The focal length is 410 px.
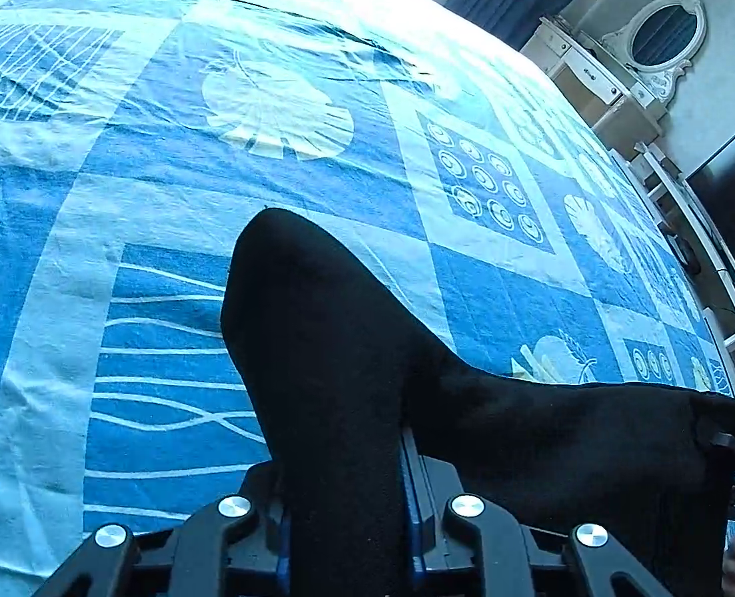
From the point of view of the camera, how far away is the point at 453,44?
0.746 m

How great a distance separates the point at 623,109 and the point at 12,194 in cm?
250.3

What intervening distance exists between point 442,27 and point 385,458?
1.019 meters

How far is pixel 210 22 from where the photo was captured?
33.5cm

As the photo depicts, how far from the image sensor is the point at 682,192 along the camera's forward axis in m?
1.572

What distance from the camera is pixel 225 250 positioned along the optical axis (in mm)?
199

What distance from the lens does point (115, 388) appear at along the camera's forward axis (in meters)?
0.137

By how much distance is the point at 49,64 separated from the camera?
0.206 meters

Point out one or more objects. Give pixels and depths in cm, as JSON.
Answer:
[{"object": "black fabric pants", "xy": [326, 348], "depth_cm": 11.2}, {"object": "blue leaf-patterned bedsheet", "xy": [20, 195], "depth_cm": 15.2}]

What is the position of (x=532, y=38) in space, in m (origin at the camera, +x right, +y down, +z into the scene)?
(1.229, -1.942, 2.426)

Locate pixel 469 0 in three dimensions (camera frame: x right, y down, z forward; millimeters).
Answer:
(723, -2085, 2238)

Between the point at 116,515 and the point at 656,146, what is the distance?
2543 mm

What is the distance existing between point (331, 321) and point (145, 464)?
91mm

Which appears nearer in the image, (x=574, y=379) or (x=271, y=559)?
(x=271, y=559)

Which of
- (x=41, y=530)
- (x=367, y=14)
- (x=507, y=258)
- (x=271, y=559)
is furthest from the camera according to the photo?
(x=367, y=14)

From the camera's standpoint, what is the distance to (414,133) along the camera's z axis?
38.0 cm

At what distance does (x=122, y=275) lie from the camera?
0.535 feet
